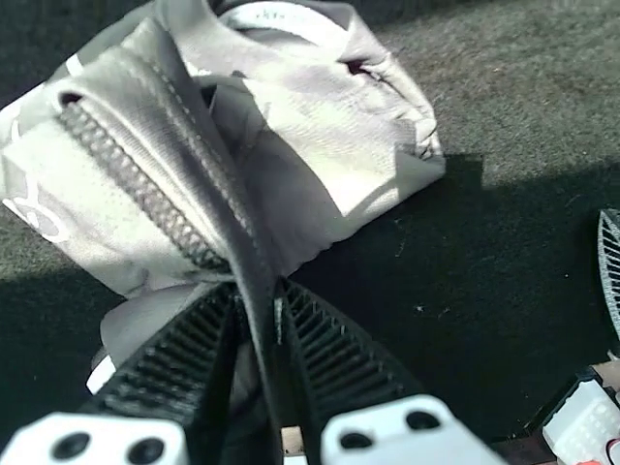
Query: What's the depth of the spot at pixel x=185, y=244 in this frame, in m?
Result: 0.119
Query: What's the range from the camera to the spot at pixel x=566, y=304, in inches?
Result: 9.4
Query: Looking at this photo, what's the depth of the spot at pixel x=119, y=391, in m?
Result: 0.082
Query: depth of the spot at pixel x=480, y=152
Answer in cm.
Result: 20.2
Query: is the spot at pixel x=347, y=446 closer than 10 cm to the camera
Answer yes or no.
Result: Yes.
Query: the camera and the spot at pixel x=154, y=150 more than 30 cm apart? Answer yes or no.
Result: No.
